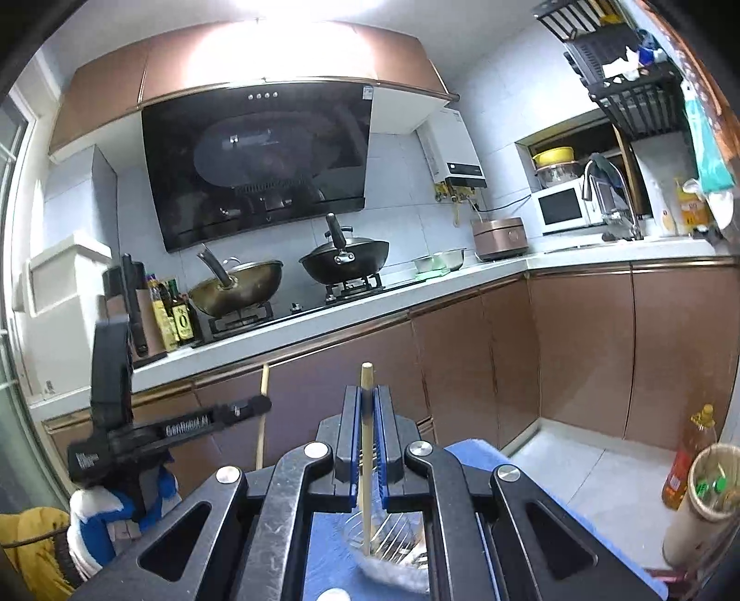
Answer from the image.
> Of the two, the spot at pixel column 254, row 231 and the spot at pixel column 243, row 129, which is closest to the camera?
The spot at pixel column 243, row 129.
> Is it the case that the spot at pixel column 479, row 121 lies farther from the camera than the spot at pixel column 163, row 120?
Yes.
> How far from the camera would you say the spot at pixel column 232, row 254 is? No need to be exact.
1.07m.
